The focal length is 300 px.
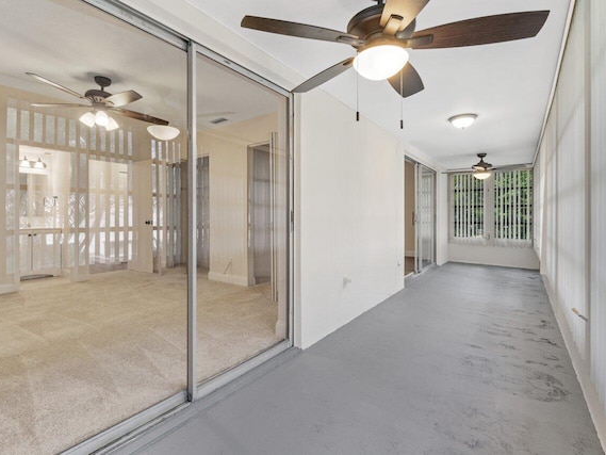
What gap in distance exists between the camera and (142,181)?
324 centimetres

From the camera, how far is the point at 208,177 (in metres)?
2.79

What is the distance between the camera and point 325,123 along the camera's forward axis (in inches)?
133

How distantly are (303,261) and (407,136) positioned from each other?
11.8ft

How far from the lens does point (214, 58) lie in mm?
2340

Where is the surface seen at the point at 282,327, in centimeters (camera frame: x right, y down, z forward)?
(-21, 103, 311)

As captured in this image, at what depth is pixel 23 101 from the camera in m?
2.46

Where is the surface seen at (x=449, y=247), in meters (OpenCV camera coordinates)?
(4.31, 0.59, 8.89)

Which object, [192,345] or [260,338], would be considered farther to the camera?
[260,338]

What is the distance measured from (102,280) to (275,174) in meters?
2.23

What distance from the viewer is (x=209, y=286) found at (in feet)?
9.37

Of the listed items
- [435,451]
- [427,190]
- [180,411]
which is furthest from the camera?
[427,190]

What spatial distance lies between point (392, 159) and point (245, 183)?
2718mm

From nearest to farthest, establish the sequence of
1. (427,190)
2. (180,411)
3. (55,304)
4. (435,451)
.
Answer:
(435,451) → (180,411) → (55,304) → (427,190)

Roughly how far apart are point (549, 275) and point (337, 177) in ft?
13.1

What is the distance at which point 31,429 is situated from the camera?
1.76 m

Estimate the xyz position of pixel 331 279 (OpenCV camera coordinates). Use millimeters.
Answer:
(329, 601, 3480)

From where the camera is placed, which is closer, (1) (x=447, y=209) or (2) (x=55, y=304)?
(2) (x=55, y=304)

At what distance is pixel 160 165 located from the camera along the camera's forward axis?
2998 mm

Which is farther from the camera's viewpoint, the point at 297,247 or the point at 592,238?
the point at 297,247

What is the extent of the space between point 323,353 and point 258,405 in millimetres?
980

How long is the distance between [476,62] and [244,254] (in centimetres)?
311

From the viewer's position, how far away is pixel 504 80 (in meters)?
3.14
